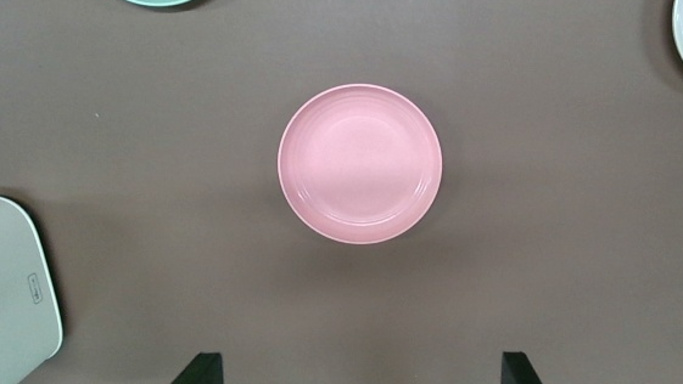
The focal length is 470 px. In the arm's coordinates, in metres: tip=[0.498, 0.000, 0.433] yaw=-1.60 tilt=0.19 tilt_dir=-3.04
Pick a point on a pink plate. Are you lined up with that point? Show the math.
Pink plate: at (358, 150)
Going straight down, the gripper lands at: (375, 141)
Gap right in the image ≈ -0.022 m
Gap up in the image ≈ -0.011 m
Image right, in the arm's axes = (cos(yaw), sin(yaw)) = (cos(-1.60), sin(-1.60)) = (-0.029, -1.000)
Image up, in the arm's axes = (-sin(yaw), cos(yaw)) = (1.000, -0.029)
Move = gap right × image right + gap up × image up = -0.022 × (-0.029, -1.000) + (-0.011) × (1.000, -0.029) = (-0.010, 0.022) m
New position = tip + move = (0.498, 0.000) + (-0.010, 0.022) = (0.488, 0.022) m
Distance to move = √((-0.010)² + 0.022²) = 0.024 m
Lined up (within 0.02 m)? 0.024 ≥ 0.02, so no
